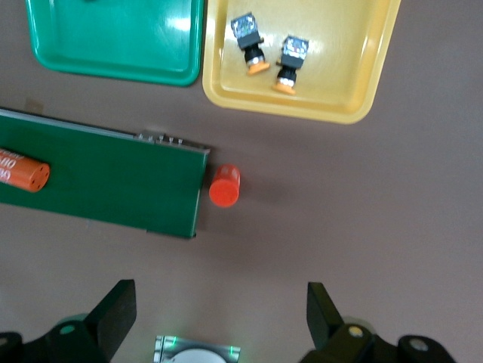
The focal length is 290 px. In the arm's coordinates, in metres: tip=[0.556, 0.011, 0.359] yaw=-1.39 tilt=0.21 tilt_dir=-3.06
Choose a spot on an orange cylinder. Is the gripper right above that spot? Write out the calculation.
Orange cylinder: pixel (20, 172)
Spot straight below the gripper: (239, 149)
Gap right in the picture ~ -0.317 m
Gap up in the picture ~ -0.008 m
Picture right, in the arm's axes = (cos(yaw), sin(yaw)) = (cos(-1.39), sin(-1.39)) = (0.180, -0.984)
Picture up, in the arm's axes = (-sin(yaw), cos(yaw)) = (0.984, 0.180)
Move = gap right * picture right + gap up * picture up = -0.317 * (0.180, -0.984) + (-0.008) * (0.984, 0.180) = (-0.065, 0.310) m
Target = tip + move = (0.556, 0.011) + (-0.065, 0.310) = (0.491, 0.321) m
Distance to move = sqrt((-0.065)**2 + 0.310**2) = 0.317 m
Lined up (within 0.02 m)? 0.317 >= 0.02, so no
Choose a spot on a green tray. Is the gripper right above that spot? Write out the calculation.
Green tray: pixel (146, 41)
Spot straight below the gripper: (239, 149)
Gap right in the picture ~ -0.141 m
Gap up in the picture ~ 0.174 m
Picture right, in the arm's axes = (cos(yaw), sin(yaw)) = (cos(-1.39), sin(-1.39)) = (0.180, -0.984)
Picture up, in the arm's axes = (-sin(yaw), cos(yaw)) = (0.984, 0.180)
Move = gap right * picture right + gap up * picture up = -0.141 * (0.180, -0.984) + 0.174 * (0.984, 0.180) = (0.146, 0.170) m
Target = tip + move = (0.556, 0.011) + (0.146, 0.170) = (0.702, 0.181) m
Distance to move = sqrt(0.146**2 + 0.170**2) = 0.224 m
Lined up (within 0.02 m)? 0.224 >= 0.02, so no
